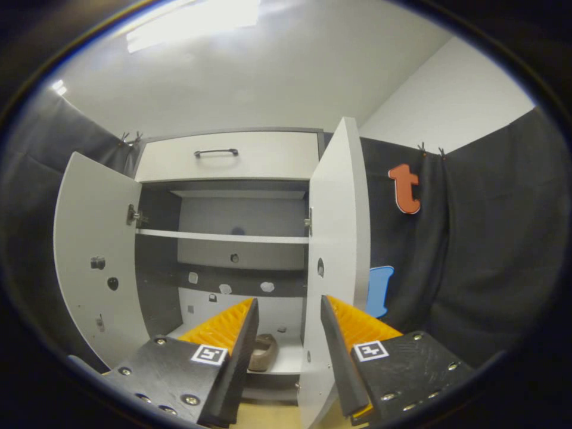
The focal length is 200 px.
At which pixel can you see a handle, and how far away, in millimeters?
(216, 151), 432 millimeters

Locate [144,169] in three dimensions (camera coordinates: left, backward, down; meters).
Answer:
(0.403, -0.422, -0.148)

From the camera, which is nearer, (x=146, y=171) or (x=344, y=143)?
(x=344, y=143)

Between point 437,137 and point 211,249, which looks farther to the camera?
point 437,137

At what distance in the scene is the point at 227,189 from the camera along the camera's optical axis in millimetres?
503

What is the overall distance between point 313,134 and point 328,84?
165.8 cm

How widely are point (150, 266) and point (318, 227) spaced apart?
20.83 inches

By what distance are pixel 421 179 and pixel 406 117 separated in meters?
1.076

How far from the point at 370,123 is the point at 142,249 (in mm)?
2574

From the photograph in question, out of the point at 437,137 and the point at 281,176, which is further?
the point at 437,137

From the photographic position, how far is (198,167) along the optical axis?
431mm

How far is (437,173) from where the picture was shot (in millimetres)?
784

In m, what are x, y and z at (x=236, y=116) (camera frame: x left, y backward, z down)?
(0.592, -1.980, -1.347)

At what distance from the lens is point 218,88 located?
4.752 ft

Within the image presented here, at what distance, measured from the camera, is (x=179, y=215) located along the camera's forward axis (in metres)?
0.667

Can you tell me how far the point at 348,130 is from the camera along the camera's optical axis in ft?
0.625

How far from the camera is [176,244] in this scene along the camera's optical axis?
0.661 meters

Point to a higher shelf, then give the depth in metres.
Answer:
(223, 238), 0.420 metres

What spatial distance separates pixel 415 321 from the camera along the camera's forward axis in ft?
2.126
